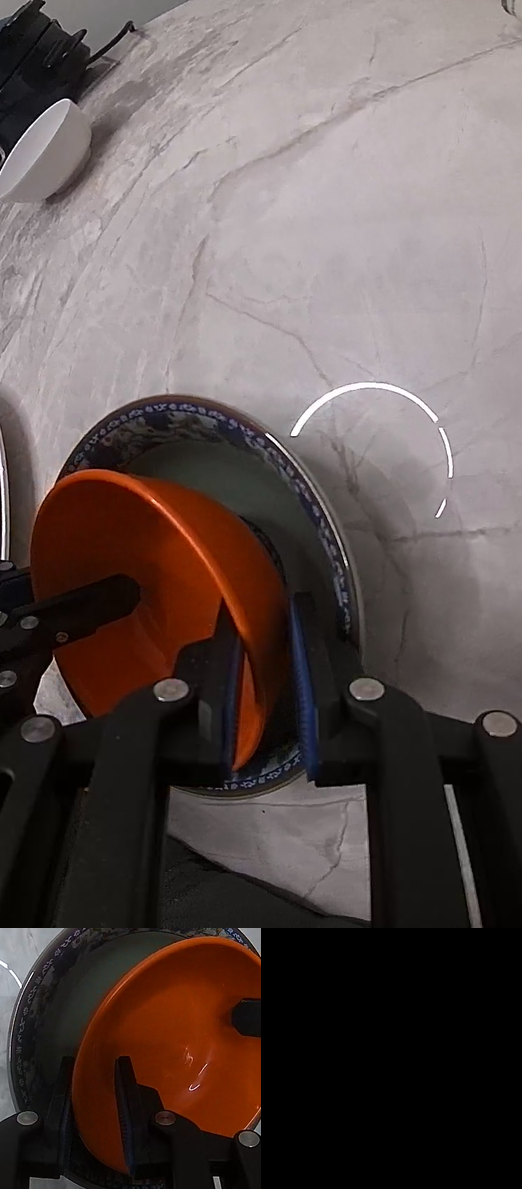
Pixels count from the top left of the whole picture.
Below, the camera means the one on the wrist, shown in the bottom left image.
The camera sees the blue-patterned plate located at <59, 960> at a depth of 99 mm.
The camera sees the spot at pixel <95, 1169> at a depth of 118 mm.
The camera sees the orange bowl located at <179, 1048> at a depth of 148 mm.
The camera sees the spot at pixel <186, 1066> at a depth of 152 mm.
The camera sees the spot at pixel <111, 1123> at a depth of 124 mm.
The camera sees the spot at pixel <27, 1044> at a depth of 101 mm.
